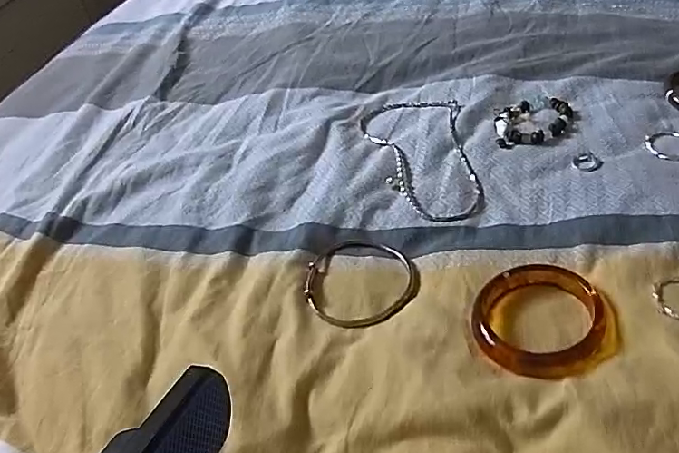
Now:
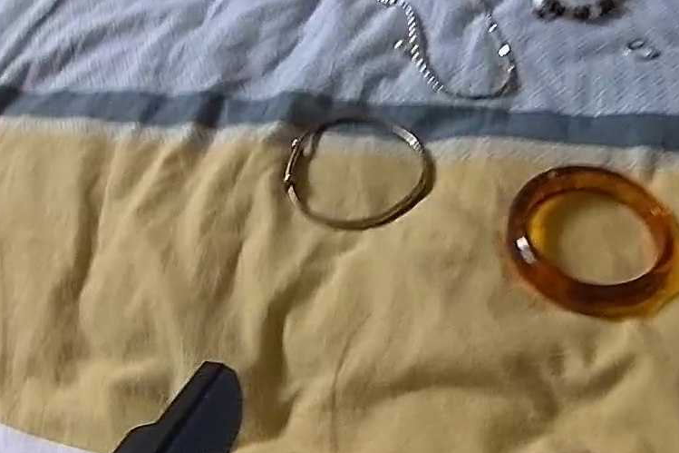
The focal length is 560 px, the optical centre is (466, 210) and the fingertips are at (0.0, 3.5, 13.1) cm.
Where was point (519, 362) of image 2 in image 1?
[480, 413]
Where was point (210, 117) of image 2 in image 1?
[244, 246]
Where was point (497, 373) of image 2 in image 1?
[464, 422]
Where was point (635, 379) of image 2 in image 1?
[571, 421]
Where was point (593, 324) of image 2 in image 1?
[538, 383]
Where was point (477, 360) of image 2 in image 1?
[449, 414]
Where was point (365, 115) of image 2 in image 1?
[365, 240]
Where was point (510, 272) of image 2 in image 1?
[475, 349]
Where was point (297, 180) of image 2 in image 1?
[314, 292]
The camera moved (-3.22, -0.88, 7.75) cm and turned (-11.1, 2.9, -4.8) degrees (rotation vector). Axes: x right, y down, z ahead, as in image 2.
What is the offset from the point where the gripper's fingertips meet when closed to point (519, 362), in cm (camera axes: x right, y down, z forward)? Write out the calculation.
Match in image 1: (480, 413)
Lens distortion: small
Corrected for the turn = (480, 413) rotated by (11.1, -2.9, 4.8) degrees = (440, 296)
Parallax in x = 440 − 519 = -79 px
Pixels from centre = 440 − 466 = -26 px
Depth = (focal length × move right − pixels from centre × move ahead) ÷ parallax = (560 × (-3.22) − (-26) × 7.75) ÷ (-79) = (-1803.2 − (-201.5)) ÷ (-79) = -1601.7 ÷ (-79) = 20.3 cm
Right of the camera ≈ 2.0 cm
Down from the camera ≈ 5.7 cm
From the fingertips = (right, down, depth) − fingertips = (2.0, 5.7, 20.3) − (0.0, 3.5, 13.1) = (2.0, 2.2, 7.2) cm
Between the fingers? no
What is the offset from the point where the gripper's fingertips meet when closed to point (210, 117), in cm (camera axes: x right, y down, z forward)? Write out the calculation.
Match in image 1: (244, 246)
Lens distortion: too large to triangulate
Depth by eye ≈ 27.9 cm
Right of the camera ≈ -13.9 cm
Down from the camera ≈ -5.0 cm
From the fingertips = (right, down, depth) − fingertips = (-13.9, -5.0, 27.9) − (0.0, 3.5, 13.1) = (-13.9, -8.5, 14.8) cm
Between the fingers? no
